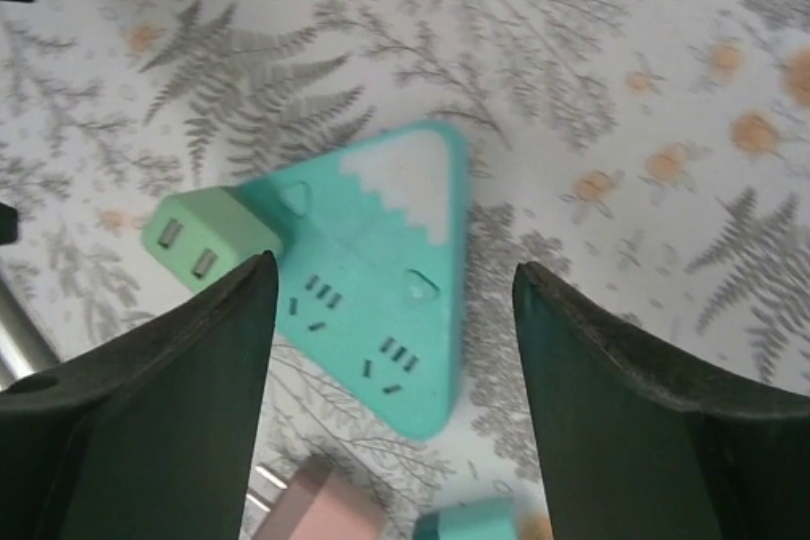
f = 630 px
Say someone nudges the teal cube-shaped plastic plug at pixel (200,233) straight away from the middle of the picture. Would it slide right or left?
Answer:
Left
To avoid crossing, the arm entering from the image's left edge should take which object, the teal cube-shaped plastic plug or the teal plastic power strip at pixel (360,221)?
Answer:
The teal cube-shaped plastic plug
